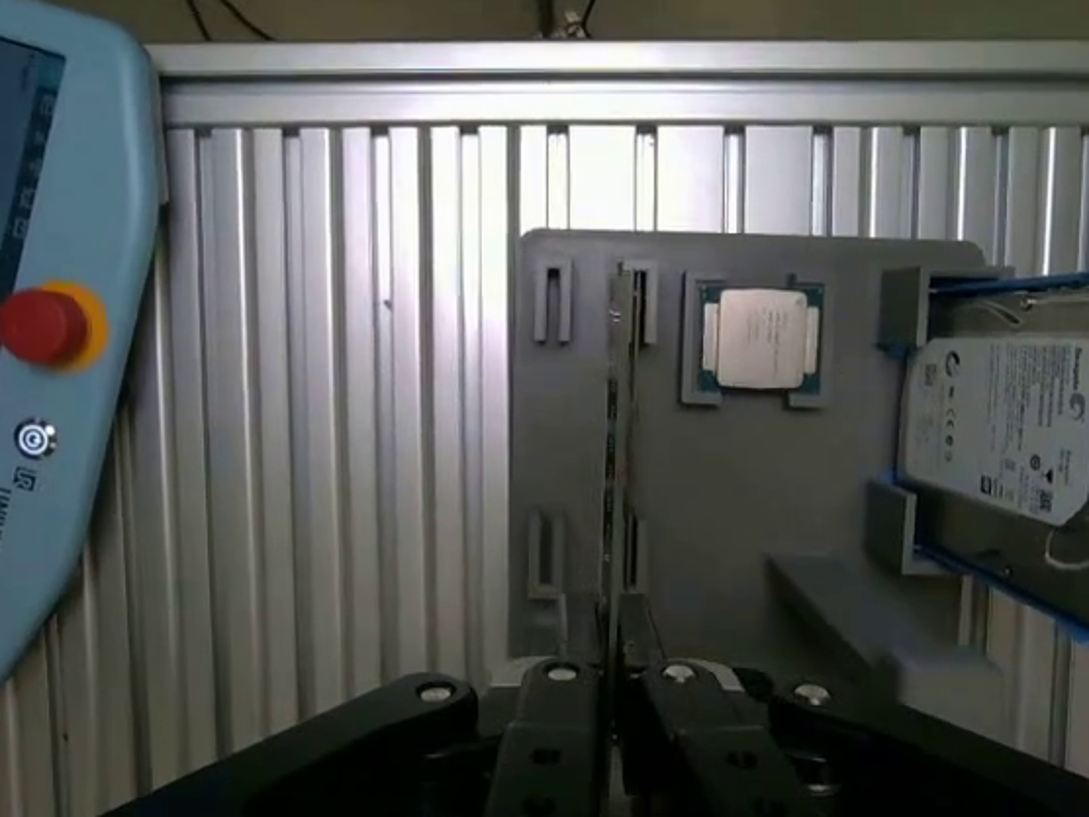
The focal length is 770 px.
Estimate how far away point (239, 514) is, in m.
0.354
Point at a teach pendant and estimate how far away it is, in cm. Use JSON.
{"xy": [14, 312], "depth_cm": 29.1}
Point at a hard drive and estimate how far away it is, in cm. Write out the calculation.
Position in the image: (1025, 432)
Endpoints: (1034, 287), (1034, 600)
Apparent size = 600 - 287 = 313 px
Actual size: about 10.3 cm
Distance from the camera = focal length * actual size / apparent size = 770 * 10.3 / 313 = 25.3 cm
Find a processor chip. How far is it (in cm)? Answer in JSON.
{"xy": [762, 339], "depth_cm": 32.8}
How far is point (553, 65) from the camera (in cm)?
33.8
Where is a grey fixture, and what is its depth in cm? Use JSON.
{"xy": [704, 508], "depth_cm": 34.8}
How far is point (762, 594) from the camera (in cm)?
35.1
